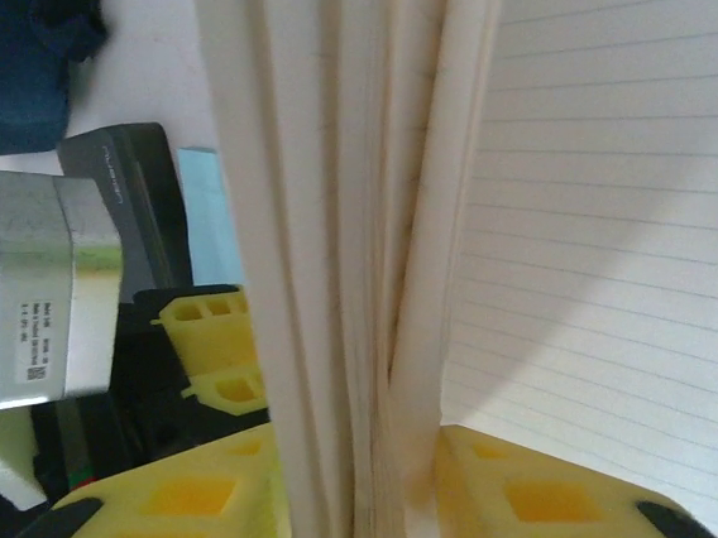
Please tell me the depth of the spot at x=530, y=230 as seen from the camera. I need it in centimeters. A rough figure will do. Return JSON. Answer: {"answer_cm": 14}
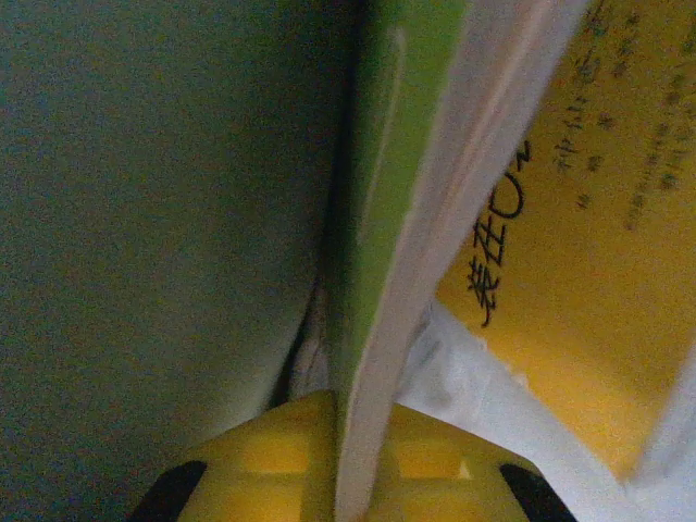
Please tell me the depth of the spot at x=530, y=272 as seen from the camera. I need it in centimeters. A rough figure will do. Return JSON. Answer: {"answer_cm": 11}
